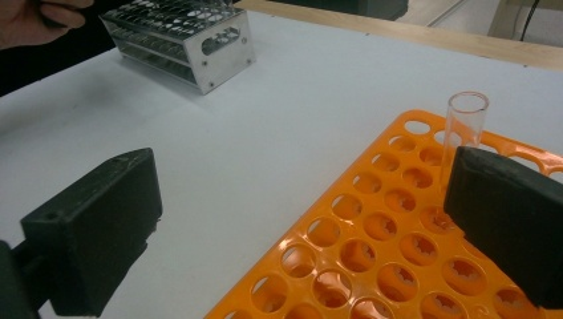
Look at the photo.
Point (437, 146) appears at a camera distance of 8 in.
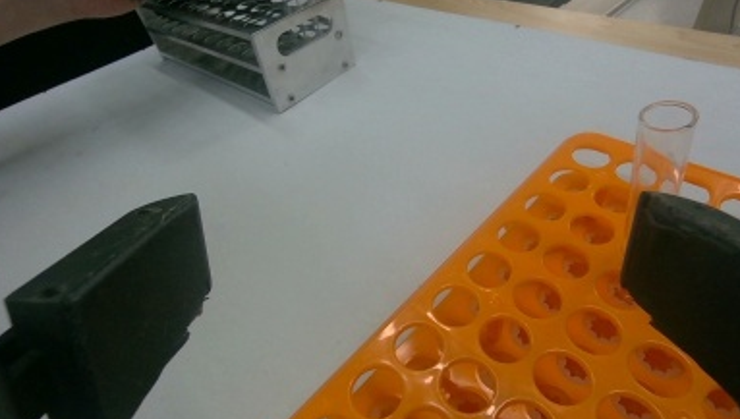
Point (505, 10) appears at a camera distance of 20 in.
